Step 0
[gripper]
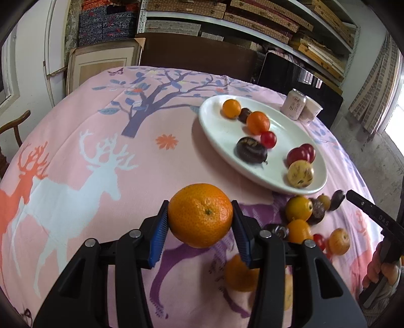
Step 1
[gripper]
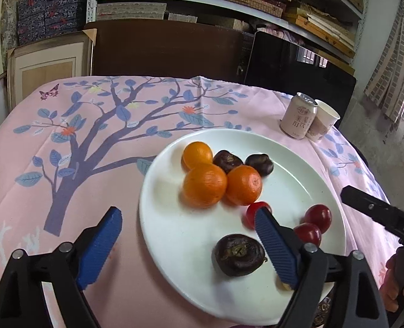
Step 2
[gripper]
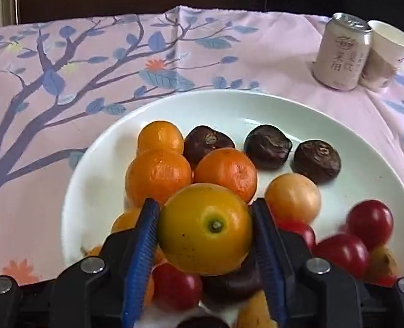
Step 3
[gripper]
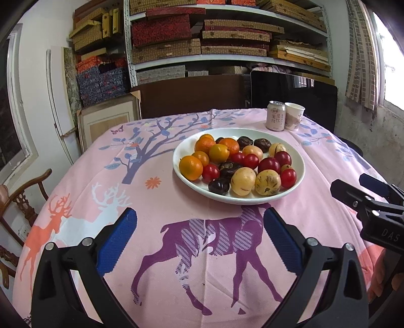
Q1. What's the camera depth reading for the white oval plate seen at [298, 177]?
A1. Approx. 0.221 meters.

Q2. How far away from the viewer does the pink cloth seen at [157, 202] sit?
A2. Approx. 0.241 meters.

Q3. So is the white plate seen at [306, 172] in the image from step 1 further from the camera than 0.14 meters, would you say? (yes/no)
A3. Yes.

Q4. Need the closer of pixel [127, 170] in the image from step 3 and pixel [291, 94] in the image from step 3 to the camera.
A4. Pixel [127, 170] in the image from step 3.

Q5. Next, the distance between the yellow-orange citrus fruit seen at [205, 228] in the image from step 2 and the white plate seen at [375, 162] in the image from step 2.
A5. Approx. 0.206 meters.

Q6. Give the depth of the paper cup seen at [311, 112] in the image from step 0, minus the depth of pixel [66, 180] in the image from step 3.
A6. 0.091 meters.

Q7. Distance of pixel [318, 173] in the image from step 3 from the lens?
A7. Approx. 0.258 meters.

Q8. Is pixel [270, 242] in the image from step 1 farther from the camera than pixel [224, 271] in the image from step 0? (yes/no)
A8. No.

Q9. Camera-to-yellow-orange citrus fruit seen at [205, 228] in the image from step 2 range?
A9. Approx. 0.099 meters.

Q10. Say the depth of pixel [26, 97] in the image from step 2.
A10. Approx. 0.295 meters.

